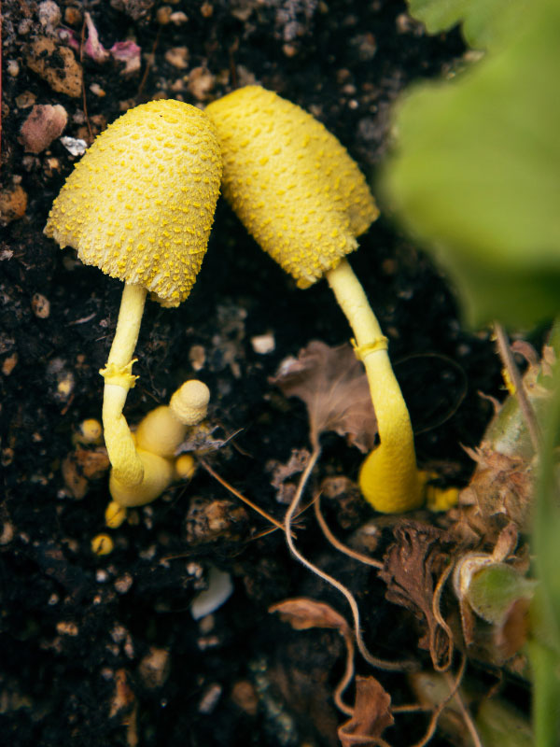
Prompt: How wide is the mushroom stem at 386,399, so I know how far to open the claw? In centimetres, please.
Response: Approx. 0.5 cm

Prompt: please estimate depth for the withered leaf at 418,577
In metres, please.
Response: Approx. 0.124 m

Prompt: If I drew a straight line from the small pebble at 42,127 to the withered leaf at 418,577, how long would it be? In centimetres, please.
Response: Approx. 9.3 cm

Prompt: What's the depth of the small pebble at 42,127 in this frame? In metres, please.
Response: Approx. 0.130 m

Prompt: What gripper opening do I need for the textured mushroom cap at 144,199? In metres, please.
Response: Approx. 0.028 m

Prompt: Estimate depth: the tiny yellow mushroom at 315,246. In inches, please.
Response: Approx. 5.2 in

